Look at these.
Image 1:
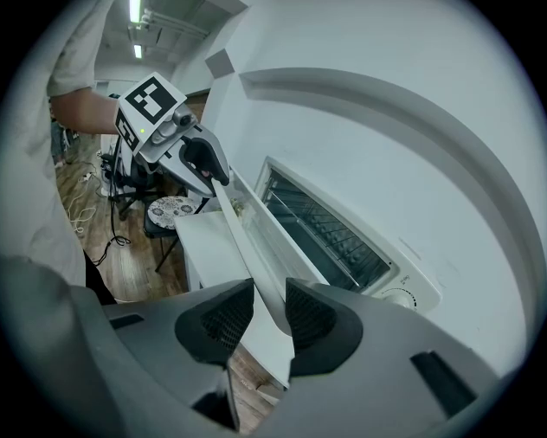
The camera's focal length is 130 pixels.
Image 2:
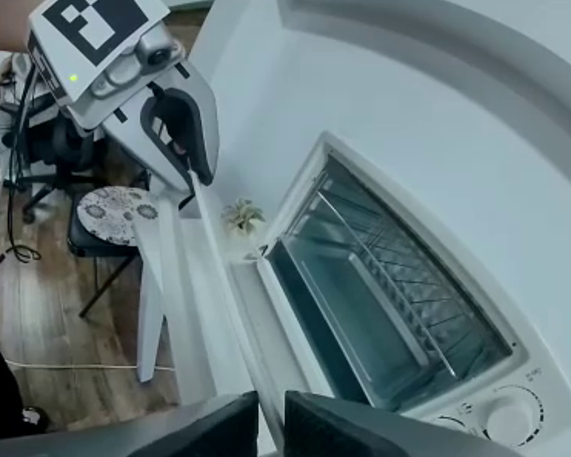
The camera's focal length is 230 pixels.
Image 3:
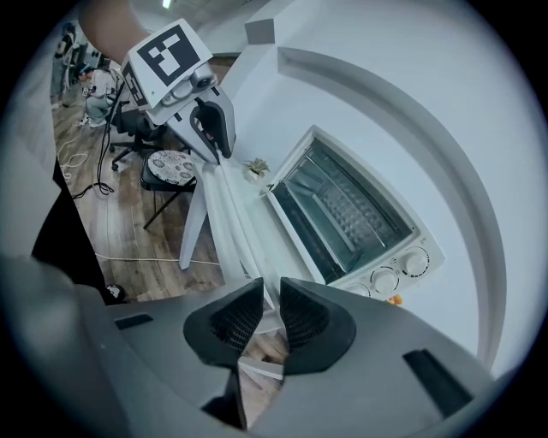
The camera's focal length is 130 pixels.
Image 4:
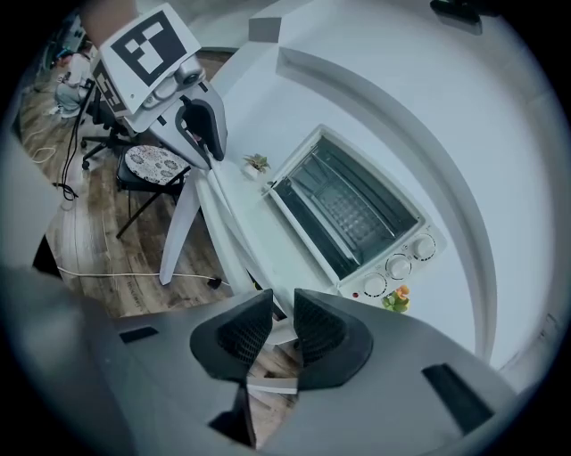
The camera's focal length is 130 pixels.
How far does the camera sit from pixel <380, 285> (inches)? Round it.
9
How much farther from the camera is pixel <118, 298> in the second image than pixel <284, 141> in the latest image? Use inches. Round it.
6
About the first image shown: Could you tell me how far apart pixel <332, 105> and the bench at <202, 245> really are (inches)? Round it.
32
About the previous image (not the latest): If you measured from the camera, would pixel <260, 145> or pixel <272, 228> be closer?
pixel <272, 228>
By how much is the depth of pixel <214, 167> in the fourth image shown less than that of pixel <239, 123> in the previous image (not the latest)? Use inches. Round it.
29
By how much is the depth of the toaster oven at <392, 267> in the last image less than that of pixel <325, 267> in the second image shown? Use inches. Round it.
8
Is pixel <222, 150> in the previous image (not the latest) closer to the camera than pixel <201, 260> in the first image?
Yep.
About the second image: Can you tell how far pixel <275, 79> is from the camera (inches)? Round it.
38
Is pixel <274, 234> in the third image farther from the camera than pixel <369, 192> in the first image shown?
Nope.
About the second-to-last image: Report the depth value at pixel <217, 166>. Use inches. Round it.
8
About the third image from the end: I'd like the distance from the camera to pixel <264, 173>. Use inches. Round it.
40
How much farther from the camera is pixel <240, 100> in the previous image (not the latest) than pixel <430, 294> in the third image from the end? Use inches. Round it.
14
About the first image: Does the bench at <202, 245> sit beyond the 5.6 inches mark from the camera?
Yep.
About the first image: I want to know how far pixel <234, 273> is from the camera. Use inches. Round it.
12
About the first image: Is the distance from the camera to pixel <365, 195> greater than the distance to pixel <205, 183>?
Yep.
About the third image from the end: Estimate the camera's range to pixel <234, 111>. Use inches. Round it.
42
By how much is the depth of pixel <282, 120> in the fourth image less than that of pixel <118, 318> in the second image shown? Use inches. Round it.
4
